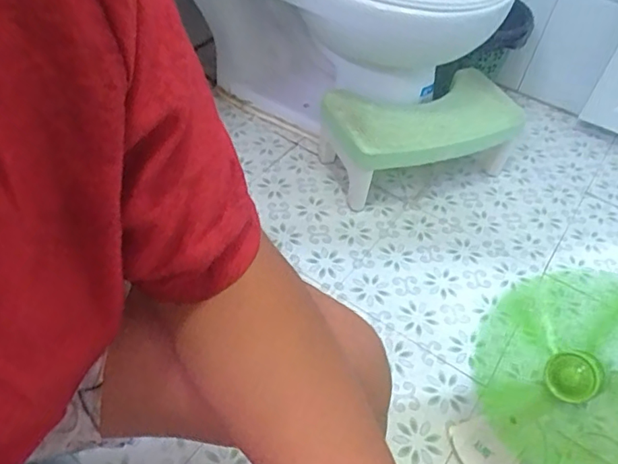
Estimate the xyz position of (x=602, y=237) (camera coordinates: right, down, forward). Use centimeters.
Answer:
(62.5, 1.1, 114.7)

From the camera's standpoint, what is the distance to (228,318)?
315 millimetres

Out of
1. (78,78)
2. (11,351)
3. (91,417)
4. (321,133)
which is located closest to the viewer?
(78,78)

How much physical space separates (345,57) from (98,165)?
1.004 m

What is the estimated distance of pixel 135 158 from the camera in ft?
0.781

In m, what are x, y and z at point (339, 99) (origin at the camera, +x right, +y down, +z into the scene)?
(0.065, -0.286, 1.162)

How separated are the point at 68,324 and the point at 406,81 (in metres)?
0.968

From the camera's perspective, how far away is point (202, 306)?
1.060ft

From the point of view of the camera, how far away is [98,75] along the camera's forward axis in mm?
205

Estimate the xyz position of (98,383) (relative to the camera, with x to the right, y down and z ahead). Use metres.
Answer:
(-0.147, 0.106, 0.376)

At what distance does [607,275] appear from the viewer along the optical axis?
1.077m

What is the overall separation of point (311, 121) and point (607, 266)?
72.3 centimetres

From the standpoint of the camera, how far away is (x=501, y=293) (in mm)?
1023

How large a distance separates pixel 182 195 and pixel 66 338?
0.099 meters

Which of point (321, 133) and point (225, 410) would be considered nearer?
point (225, 410)

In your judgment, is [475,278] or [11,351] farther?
[475,278]

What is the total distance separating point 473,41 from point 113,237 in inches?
33.38

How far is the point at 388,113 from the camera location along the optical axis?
112.4 cm

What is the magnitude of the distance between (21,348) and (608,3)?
146.2cm

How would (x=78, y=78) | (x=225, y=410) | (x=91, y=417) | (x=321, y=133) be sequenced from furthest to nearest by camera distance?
1. (x=321, y=133)
2. (x=91, y=417)
3. (x=225, y=410)
4. (x=78, y=78)

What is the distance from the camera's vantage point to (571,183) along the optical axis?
4.167 ft

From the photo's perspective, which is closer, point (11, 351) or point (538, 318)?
point (11, 351)

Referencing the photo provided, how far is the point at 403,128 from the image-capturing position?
1.096 metres
